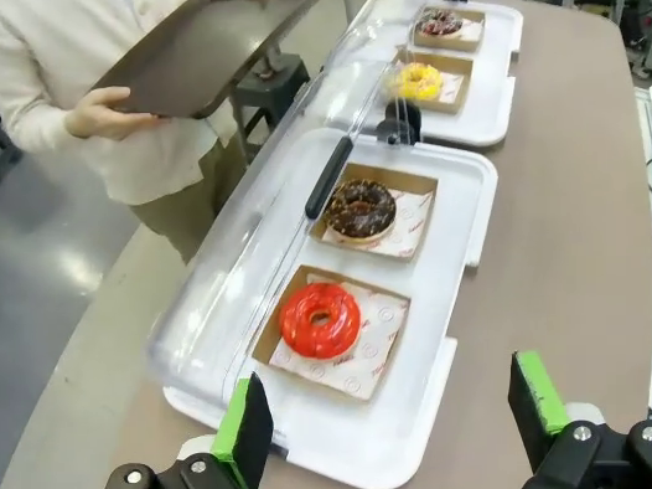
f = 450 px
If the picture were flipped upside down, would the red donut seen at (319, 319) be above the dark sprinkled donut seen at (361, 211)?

Yes

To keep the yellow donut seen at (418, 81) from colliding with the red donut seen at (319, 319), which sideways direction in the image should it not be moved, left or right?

Left

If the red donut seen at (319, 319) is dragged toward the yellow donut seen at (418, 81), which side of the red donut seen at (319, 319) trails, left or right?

Left

